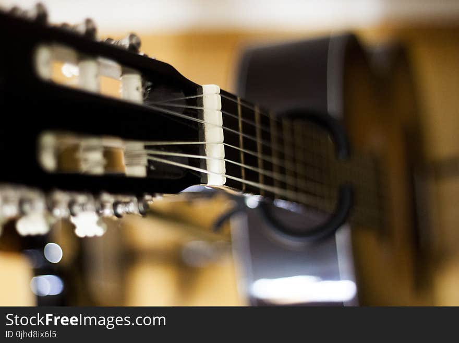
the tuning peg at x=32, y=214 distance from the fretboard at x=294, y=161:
22.5 centimeters
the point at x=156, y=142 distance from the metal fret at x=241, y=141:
6.7 centimeters
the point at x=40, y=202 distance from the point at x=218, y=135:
11.0 centimeters
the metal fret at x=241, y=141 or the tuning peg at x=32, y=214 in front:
the tuning peg
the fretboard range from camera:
49.9 centimeters
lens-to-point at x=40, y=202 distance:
31.4 centimeters
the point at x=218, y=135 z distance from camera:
38.4 centimeters
